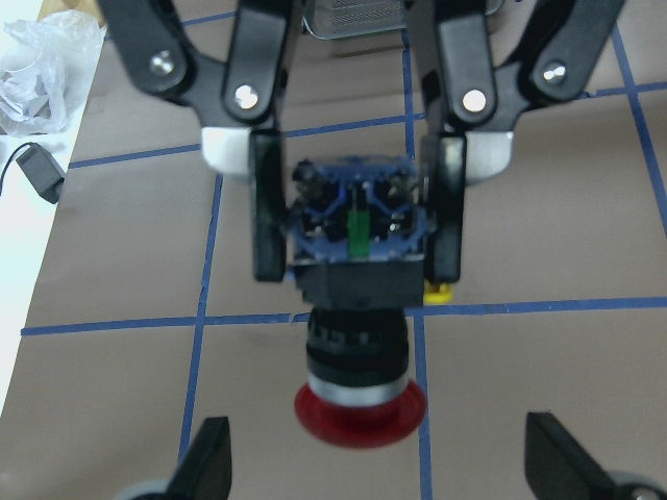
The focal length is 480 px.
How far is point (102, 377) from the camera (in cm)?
53.4
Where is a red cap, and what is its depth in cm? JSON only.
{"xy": [383, 424], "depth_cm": 23.2}
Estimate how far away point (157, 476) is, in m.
0.477
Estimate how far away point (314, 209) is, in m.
0.177
